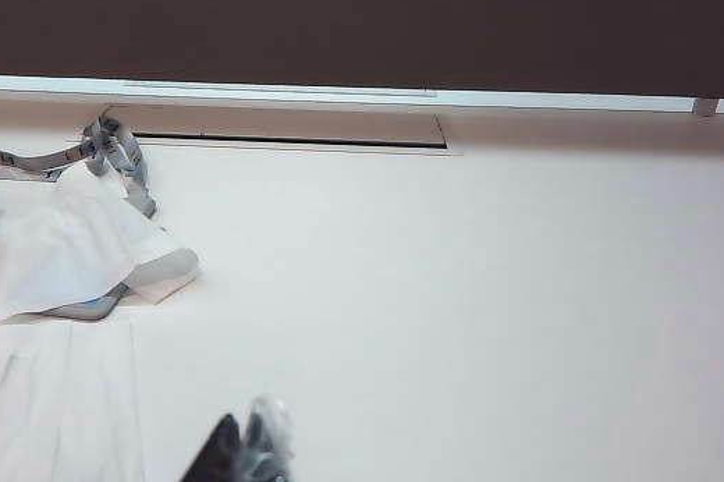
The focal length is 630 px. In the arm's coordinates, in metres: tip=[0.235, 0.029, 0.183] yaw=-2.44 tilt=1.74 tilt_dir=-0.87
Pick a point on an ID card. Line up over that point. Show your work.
ID card: at (89, 305)
Spot straight below the gripper: below the picture
Offset right in the picture ≈ -0.127 m
Offset up in the picture ≈ 0.255 m
Picture right, in the arm's axes = (cos(yaw), sin(yaw)) = (cos(-2.44), sin(-2.44)) = (-0.764, -0.645)
Picture up, in the arm's axes = (-sin(yaw), cos(yaw)) = (0.645, -0.764)
Move = offset right * picture right + offset up * picture up = -0.127 * (-0.764, -0.645) + 0.255 * (0.645, -0.764) = (0.262, -0.113) m
Target = tip + move = (0.235, 0.029) + (0.262, -0.113) = (0.497, -0.084) m
Length of the move = sqrt(0.262^2 + (-0.113)^2) = 0.285 m
Already lined up (within 0.02 m)? 0.285 >= 0.02, so no
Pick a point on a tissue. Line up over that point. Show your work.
Tissue: at (81, 236)
Spot straight below the gripper: below the picture
Offset right in the picture ≈ -0.152 m
Offset up in the picture ≈ 0.318 m
Picture right, in the arm's axes = (cos(yaw), sin(yaw)) = (cos(-2.44), sin(-2.44)) = (-0.764, -0.645)
Picture up, in the arm's axes = (-sin(yaw), cos(yaw)) = (0.645, -0.764)
Move = offset right * picture right + offset up * picture up = -0.152 * (-0.764, -0.645) + 0.318 * (0.645, -0.764) = (0.321, -0.145) m
Target = tip + move = (0.235, 0.029) + (0.321, -0.145) = (0.556, -0.116) m
Length of the move = sqrt(0.321^2 + (-0.145)^2) = 0.352 m
Already lined up (within 0.02 m)? 0.352 >= 0.02, so no
